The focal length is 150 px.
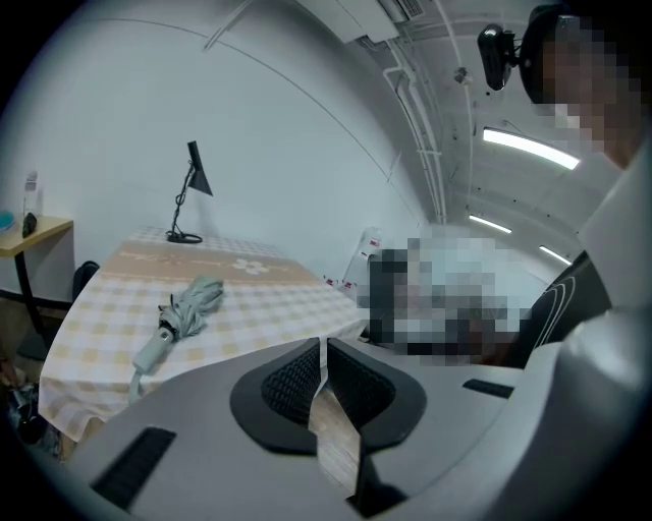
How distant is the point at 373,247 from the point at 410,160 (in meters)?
2.040

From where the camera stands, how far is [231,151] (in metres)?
0.843

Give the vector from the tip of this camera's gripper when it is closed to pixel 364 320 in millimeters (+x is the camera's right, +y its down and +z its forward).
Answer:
(161, 204, 524)

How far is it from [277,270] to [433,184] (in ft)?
11.184

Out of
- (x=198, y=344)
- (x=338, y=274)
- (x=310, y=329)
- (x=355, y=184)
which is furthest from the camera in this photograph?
(x=338, y=274)

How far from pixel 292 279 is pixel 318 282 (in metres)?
0.157

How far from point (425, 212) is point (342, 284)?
3.886m

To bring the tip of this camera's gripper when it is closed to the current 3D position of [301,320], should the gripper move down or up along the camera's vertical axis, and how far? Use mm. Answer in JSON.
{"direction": "down", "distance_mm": 136}

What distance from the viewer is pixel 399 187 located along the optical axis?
251.5cm

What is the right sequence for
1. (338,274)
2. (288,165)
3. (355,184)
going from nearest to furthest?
(288,165), (355,184), (338,274)

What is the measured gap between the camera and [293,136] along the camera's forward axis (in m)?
1.078

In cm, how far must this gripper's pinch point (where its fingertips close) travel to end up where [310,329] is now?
36.9

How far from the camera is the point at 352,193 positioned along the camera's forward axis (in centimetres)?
178.5

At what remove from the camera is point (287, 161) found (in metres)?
1.140

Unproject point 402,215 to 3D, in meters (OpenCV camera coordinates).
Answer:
(1.637, -0.972, 2.972)

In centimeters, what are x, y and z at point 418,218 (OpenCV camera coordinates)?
(249.8, -115.7, 369.1)

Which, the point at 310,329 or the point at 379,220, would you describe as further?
the point at 379,220

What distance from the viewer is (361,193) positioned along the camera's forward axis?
1888mm

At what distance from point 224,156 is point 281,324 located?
1.150 metres

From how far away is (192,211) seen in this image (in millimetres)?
827

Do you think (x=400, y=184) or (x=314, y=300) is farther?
(x=400, y=184)

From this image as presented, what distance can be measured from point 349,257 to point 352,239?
0.279 m

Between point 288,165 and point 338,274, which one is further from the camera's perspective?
point 338,274

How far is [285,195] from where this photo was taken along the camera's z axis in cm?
125.2

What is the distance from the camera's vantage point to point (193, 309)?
10.48 inches

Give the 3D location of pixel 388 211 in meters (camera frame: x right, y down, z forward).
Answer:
(1.105, -0.875, 2.499)

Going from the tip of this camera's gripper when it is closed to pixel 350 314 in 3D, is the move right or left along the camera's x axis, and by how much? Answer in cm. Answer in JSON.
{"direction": "right", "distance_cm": 9.9}
